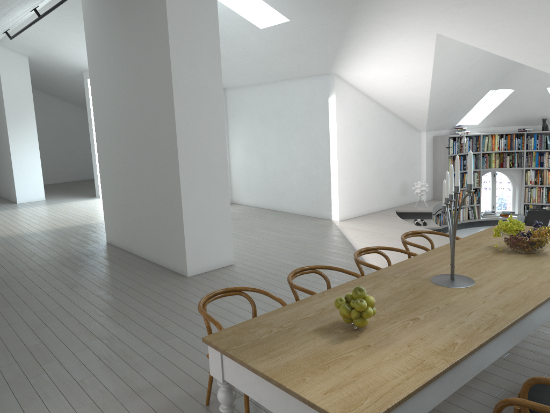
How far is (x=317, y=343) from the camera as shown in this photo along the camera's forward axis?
2290 millimetres

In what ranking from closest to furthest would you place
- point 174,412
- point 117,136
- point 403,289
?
point 403,289
point 174,412
point 117,136

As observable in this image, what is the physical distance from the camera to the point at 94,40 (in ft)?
23.5

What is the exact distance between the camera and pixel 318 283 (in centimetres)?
546

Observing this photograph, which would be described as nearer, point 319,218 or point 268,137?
point 319,218

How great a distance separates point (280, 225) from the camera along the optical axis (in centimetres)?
853

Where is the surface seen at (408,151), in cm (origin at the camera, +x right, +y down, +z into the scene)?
(276, -84, 985)

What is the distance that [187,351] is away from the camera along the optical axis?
13.0 ft

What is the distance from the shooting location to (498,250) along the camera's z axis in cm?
365

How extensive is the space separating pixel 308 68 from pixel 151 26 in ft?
10.8

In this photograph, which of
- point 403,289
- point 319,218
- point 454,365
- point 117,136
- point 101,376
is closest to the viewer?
point 454,365

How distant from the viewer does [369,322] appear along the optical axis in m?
2.49

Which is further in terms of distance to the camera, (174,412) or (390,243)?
(390,243)

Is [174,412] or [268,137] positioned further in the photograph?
[268,137]

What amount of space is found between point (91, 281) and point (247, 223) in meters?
3.42

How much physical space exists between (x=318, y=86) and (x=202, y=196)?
12.1 ft

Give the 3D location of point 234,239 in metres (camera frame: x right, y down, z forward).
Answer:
(-0.66, 0.76, 7.71)

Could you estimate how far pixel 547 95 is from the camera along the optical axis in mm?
9388

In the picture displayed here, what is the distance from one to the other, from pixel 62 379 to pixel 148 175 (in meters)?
3.20

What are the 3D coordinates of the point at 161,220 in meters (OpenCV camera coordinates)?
(-1.49, 0.37, 6.25)

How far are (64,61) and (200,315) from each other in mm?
9815

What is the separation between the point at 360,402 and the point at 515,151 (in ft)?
32.5

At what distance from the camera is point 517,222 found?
11.8 ft
